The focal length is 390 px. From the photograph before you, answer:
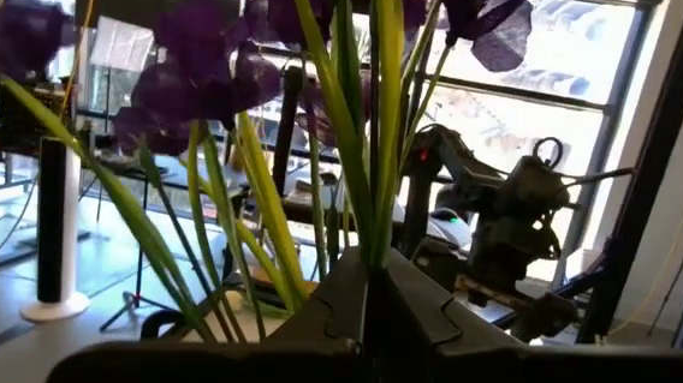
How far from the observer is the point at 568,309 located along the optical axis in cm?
41.2

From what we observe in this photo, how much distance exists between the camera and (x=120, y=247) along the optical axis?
2486 millimetres

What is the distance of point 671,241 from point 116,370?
3.465 metres

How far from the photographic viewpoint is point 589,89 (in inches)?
113.04

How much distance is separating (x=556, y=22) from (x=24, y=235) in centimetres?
384.8

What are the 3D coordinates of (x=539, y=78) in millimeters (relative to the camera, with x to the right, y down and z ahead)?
(1493, -855, 2949)

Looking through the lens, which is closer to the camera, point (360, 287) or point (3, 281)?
point (360, 287)

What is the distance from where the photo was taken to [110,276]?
2.138 meters

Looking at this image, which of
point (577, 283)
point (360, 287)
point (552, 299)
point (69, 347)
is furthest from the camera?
point (69, 347)

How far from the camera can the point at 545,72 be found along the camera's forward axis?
2.929 meters

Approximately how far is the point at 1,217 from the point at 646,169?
322.9 cm

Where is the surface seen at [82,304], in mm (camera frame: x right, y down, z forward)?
(-1249, 544, 1842)

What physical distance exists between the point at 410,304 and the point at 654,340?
3578 mm

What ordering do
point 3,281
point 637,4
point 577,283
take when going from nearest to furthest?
point 577,283, point 3,281, point 637,4

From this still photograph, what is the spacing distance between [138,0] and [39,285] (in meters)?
1.962

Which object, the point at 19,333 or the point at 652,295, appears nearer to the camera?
the point at 19,333

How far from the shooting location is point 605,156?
9.412ft

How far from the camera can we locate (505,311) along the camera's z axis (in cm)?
42.8

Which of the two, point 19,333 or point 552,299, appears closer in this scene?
point 552,299

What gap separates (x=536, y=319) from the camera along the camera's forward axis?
0.419 m

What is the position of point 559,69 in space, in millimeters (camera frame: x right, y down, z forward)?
(1623, -913, 2903)

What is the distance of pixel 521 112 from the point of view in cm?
301.1

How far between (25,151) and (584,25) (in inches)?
140.51
